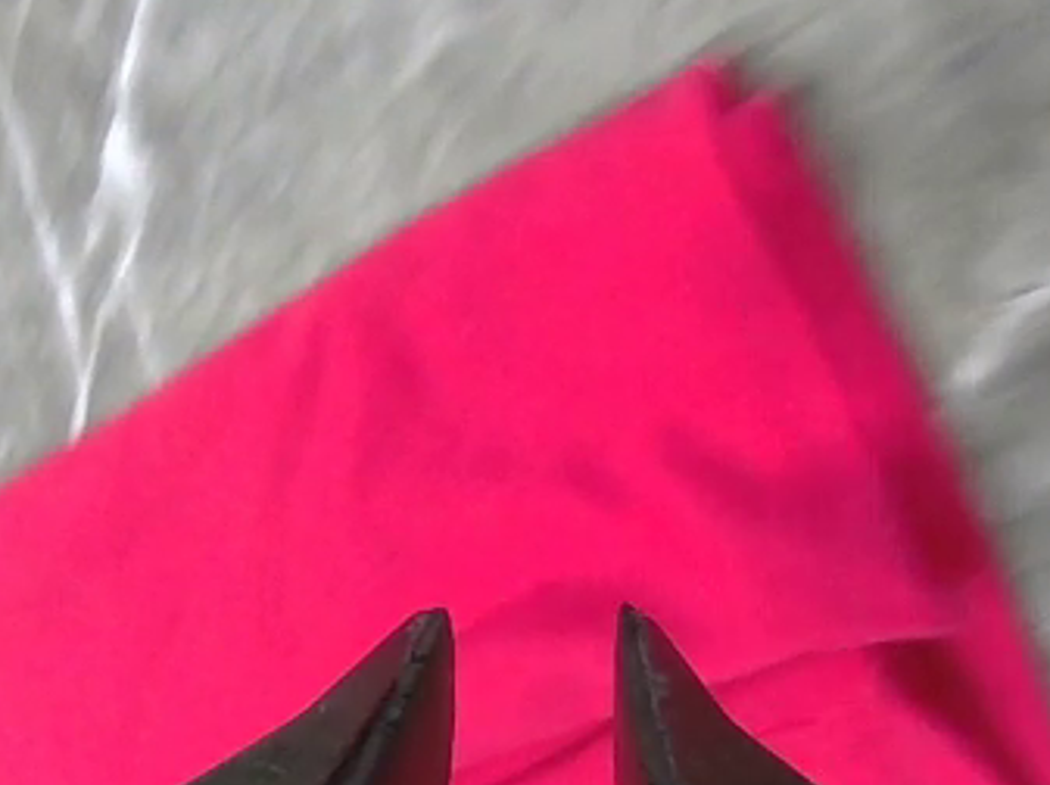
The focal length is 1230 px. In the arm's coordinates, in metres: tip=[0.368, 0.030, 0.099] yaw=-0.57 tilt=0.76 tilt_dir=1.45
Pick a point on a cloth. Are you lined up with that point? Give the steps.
Cloth: pixel (621, 378)
Spot straight below the gripper: (725, 510)
Offset right in the image ~ -0.020 m
Offset up in the image ~ 0.023 m
Image right, in the arm's axes = (cos(yaw), sin(yaw)) = (cos(-0.57), sin(-0.57)) = (0.842, -0.540)
Image up, in the arm's axes = (-sin(yaw), cos(yaw)) = (0.540, 0.842)
Move = offset right * image right + offset up * image up = -0.020 * (0.842, -0.540) + 0.023 * (0.540, 0.842) = (-0.004, 0.030) m
Goal = tip + move = (0.368, 0.030) + (-0.004, 0.030) = (0.364, 0.060) m
Length of the move = sqrt((-0.004)**2 + 0.030**2) = 0.030 m
Lined up (within 0.02 m)? 0.030 >= 0.02, so no
